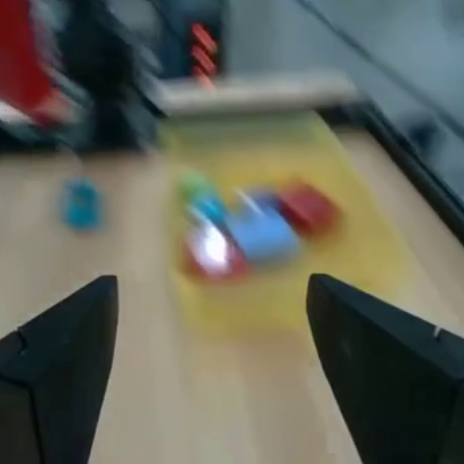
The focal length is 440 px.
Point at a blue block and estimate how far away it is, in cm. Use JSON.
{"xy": [261, 230], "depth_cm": 41.5}
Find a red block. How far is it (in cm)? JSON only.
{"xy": [308, 210], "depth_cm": 43.8}
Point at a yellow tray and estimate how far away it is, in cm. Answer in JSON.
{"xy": [266, 148], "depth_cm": 55.1}
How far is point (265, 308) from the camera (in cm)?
35.3
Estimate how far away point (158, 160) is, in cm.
57.4
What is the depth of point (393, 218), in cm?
46.6
